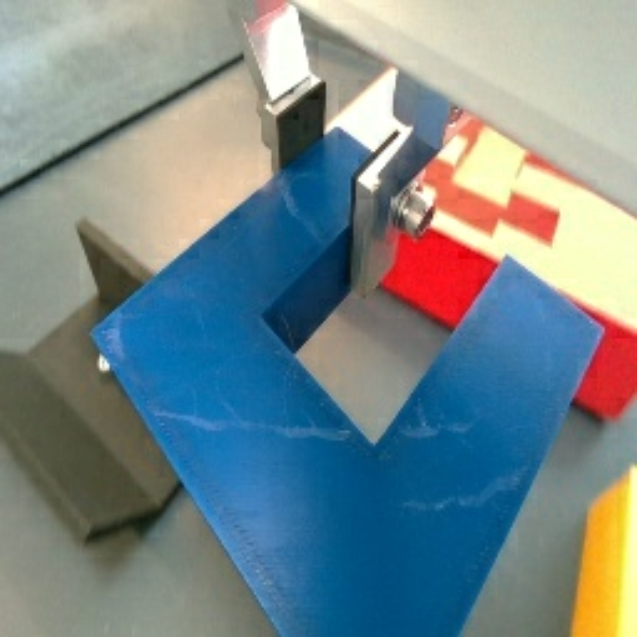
Is the camera closer to point (414, 476) than to point (531, 26)? Return a boolean.

False

What depth would a depth sensor at the camera report for point (60, 133)?

35.1 cm.

How far does point (605, 103) lie from the point of view of this shot?

5.4 cm.

Camera distance of point (593, 371)?

21.8 cm.

